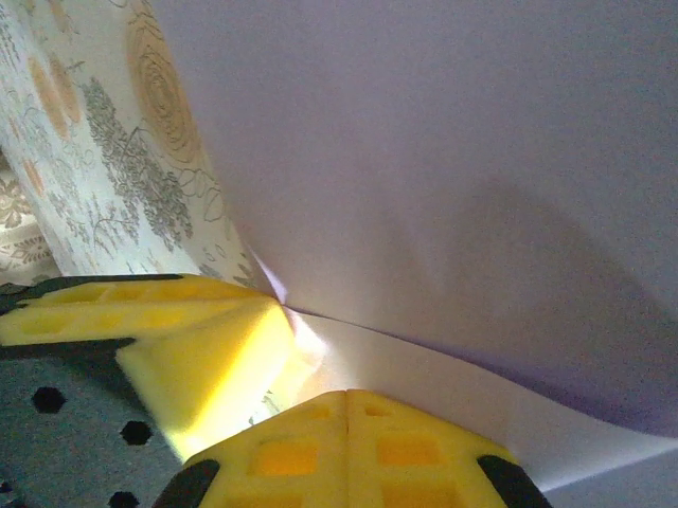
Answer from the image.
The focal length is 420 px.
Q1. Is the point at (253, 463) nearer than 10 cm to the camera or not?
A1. Yes

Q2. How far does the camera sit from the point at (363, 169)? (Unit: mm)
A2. About 69 mm.

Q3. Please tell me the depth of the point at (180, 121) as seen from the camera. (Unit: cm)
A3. Somewhere near 11.1 cm.

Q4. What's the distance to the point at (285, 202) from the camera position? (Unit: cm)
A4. 9.0 cm or so.

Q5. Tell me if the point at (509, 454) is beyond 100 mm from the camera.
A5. No

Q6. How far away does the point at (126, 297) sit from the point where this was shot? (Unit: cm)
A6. Looks like 11.0 cm.

